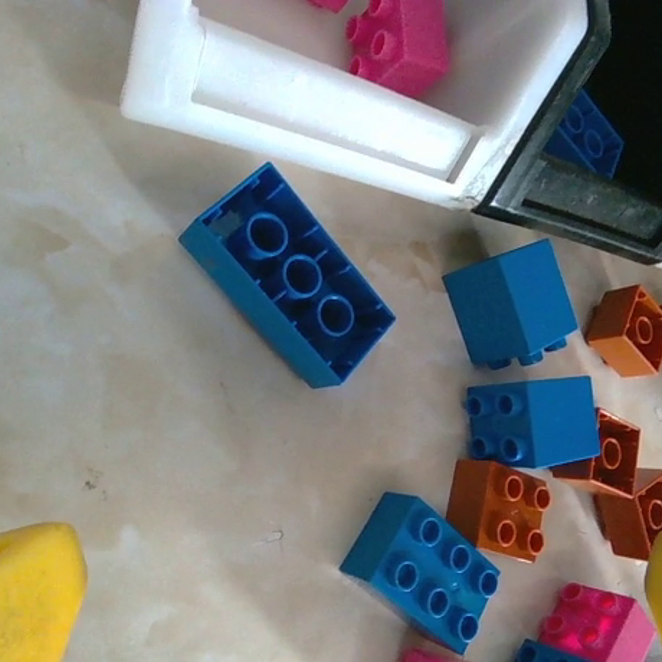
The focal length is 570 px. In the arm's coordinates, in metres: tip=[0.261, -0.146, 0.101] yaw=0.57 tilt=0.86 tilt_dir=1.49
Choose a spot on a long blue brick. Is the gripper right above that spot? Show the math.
Long blue brick: at (287, 275)
Going straight down, the gripper lands at: (191, 513)
Error right in the image ~ 0.020 m
Error up in the image ~ 0.072 m
Image right, in the arm's axes = (cos(yaw), sin(yaw)) = (cos(0.57), sin(0.57)) = (0.842, 0.540)
Image up, in the arm's axes = (-sin(yaw), cos(yaw)) = (-0.540, 0.842)
Move = error right * image right + error up * image up = 0.020 * (0.842, 0.540) + 0.072 * (-0.540, 0.842) = (-0.022, 0.071) m
New position = tip + move = (0.261, -0.146) + (-0.022, 0.071) = (0.239, -0.075) m
Length of the move = sqrt((-0.022)**2 + 0.071**2) = 0.074 m
Lined up (within 0.02 m)? 0.074 >= 0.02, so no
